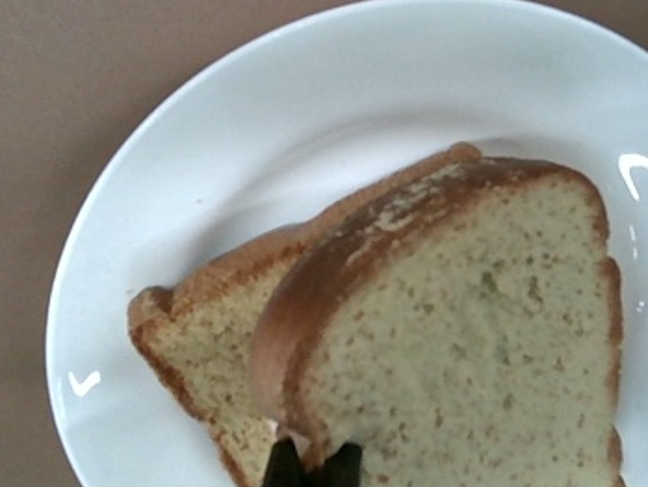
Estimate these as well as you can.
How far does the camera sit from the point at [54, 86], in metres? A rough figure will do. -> 0.21 metres.
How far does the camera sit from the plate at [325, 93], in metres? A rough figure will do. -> 0.20 metres.
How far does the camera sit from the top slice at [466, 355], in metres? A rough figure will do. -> 0.16 metres.
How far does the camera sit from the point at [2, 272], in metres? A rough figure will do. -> 0.23 metres.
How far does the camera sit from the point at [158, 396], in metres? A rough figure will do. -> 0.22 metres.
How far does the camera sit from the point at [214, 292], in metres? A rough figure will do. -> 0.21 metres.
